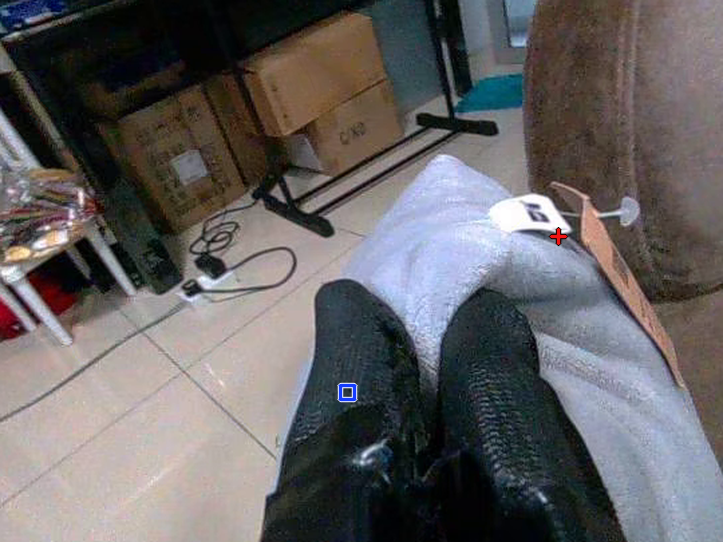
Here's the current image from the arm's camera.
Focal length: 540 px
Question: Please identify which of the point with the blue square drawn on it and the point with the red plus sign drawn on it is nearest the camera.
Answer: point with the blue square drawn on it

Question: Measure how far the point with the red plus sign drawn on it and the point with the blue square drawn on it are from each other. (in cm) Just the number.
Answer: 7.3

